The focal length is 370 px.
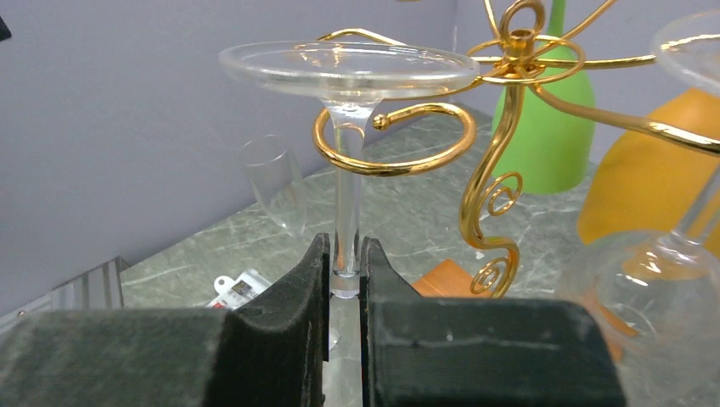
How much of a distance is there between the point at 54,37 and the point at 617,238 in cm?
56.8

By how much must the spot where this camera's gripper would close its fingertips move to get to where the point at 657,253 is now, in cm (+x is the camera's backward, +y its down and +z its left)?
(-0.2, 0.3, -12.7)

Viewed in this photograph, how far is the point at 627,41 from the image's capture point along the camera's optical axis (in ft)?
1.547

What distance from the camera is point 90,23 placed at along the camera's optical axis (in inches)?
16.69

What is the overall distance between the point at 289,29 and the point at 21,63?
32.0cm

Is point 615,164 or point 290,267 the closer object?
point 615,164

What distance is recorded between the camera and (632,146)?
21.3cm

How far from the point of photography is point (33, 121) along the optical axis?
440mm

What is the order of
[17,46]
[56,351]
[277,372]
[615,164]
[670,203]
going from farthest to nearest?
[17,46] > [615,164] > [670,203] > [277,372] > [56,351]

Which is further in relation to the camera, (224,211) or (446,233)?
(224,211)

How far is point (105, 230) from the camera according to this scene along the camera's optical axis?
1.801 feet

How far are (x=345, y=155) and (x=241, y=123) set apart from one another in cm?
52.1

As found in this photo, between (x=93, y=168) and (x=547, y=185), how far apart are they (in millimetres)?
560

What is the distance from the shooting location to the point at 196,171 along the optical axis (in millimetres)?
578

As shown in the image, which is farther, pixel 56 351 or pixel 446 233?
pixel 446 233

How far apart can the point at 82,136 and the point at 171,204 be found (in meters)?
0.152

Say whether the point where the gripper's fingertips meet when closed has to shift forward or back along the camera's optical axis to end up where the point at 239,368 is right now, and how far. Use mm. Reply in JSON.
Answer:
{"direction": "back", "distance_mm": 106}

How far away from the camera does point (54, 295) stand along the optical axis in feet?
1.783

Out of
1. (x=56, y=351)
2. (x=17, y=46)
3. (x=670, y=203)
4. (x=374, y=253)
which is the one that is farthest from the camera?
(x=17, y=46)

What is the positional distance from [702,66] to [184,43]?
1.762 feet

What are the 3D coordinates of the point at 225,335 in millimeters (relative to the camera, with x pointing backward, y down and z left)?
(-39, 14, 15)

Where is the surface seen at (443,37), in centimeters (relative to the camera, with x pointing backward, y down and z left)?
(-71.9, -32.2, -15.1)

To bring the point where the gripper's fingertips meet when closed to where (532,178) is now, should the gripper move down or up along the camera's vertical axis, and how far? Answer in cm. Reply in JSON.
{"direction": "up", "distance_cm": 3.7}

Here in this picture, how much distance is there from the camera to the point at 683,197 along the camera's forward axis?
19.3 centimetres

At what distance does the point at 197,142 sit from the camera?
1.825 feet

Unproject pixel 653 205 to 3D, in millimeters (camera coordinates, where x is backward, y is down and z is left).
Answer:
(-202, 2, -159)

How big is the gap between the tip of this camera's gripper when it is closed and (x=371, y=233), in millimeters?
395
